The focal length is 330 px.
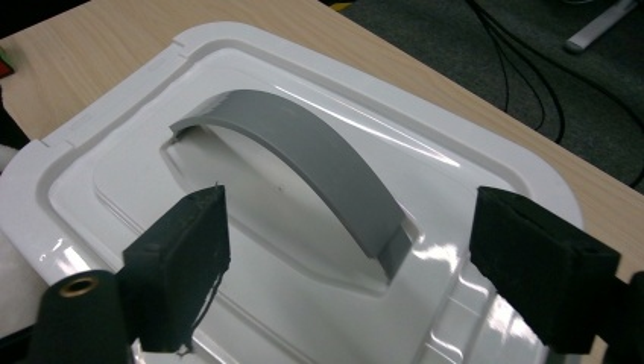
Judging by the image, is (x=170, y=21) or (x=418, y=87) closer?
(x=418, y=87)

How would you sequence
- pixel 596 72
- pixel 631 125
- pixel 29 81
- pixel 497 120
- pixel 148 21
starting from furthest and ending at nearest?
pixel 596 72 → pixel 631 125 → pixel 148 21 → pixel 29 81 → pixel 497 120

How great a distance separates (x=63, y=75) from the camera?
1.246 feet

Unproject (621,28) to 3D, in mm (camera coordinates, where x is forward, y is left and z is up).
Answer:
(1387, -1266, 648)

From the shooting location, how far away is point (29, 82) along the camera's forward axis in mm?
373

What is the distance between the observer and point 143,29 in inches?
16.51

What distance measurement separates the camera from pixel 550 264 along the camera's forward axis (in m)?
0.067

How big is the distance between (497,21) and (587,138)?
2.084 ft

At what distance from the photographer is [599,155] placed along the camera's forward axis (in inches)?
42.50

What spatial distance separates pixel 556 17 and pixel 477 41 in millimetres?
409

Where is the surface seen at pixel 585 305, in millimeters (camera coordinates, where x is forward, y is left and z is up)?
(64, -52, -24)

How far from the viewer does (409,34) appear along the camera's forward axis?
1.381m

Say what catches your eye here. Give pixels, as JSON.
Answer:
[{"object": "grey arched handle", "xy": [304, 166]}, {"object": "lid", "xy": [318, 251]}]

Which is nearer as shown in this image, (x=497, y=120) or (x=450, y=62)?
(x=497, y=120)

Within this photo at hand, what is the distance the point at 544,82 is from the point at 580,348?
1.472 metres

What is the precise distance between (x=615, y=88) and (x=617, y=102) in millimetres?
73

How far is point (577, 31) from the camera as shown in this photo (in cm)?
138.1

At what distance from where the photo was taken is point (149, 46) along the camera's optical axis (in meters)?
0.404
